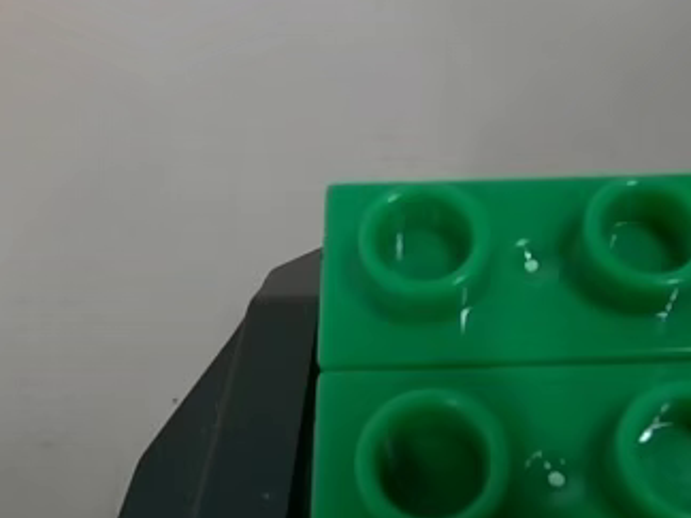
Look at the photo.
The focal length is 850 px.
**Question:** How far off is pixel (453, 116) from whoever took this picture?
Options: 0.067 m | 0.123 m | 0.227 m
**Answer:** 0.123 m

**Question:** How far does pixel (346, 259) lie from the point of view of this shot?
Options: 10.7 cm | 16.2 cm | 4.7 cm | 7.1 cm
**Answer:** 7.1 cm

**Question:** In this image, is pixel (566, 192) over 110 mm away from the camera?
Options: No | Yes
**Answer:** No

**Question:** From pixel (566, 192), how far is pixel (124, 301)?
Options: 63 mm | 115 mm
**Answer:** 63 mm

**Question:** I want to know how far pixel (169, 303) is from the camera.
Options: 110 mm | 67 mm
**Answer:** 110 mm

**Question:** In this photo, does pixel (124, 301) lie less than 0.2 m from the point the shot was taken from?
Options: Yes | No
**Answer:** Yes

